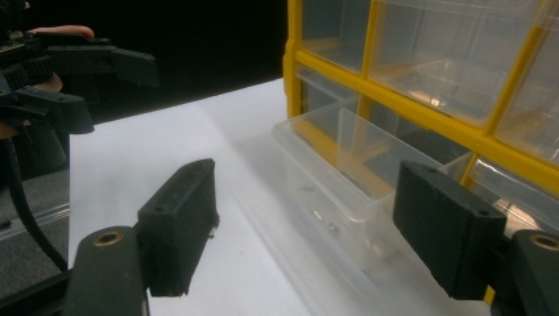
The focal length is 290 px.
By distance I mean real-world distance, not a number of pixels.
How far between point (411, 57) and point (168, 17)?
3.086ft

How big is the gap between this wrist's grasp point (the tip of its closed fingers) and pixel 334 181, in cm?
8.5

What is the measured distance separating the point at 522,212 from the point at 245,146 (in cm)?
30.7

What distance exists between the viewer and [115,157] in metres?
0.40

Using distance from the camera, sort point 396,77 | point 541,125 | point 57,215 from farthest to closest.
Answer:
point 57,215
point 396,77
point 541,125

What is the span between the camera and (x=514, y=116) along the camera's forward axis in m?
0.17

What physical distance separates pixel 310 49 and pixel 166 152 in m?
0.24

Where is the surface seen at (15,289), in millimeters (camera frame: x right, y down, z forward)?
(-851, 424, 922)

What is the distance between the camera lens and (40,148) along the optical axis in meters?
0.26

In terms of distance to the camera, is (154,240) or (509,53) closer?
(154,240)

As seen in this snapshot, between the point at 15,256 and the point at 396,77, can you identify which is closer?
the point at 396,77

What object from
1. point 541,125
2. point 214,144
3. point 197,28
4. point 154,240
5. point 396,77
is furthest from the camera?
point 197,28

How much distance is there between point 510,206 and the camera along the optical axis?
0.624ft

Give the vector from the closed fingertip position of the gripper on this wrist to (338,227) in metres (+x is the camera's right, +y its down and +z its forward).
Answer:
(0.039, 0.049, 0.119)

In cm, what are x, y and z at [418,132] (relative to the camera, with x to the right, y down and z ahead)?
(12.0, -2.2, 24.6)

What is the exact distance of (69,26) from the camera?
245 mm

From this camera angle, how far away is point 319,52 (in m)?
0.33

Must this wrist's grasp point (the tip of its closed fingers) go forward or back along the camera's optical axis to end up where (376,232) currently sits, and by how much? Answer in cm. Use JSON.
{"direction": "forward", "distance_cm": 8.5}

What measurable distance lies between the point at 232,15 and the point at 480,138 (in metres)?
1.01

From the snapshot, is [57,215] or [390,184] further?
[57,215]

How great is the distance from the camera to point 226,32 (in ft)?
3.42

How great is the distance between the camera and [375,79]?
266 millimetres

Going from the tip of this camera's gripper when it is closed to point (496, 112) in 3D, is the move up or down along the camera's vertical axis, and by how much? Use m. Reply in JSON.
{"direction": "up", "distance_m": 0.036}

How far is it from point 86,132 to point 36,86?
0.09m

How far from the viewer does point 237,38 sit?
107.0 centimetres

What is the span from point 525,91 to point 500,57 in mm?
26

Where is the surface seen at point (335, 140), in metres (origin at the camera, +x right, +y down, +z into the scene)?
(0.059, -0.018, 0.298)
